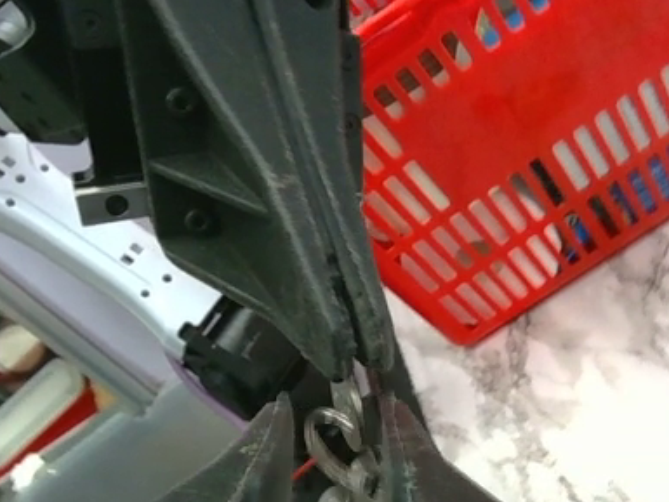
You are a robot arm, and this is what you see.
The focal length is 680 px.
Someone directly in front of the camera, looking back at it, wants to face the red basket at (577, 75). Should they turn left or right?
Answer:
left
The red basket at (577, 75) would end up on which side, left or right, if the picture were turned through 360°?
Answer:
right
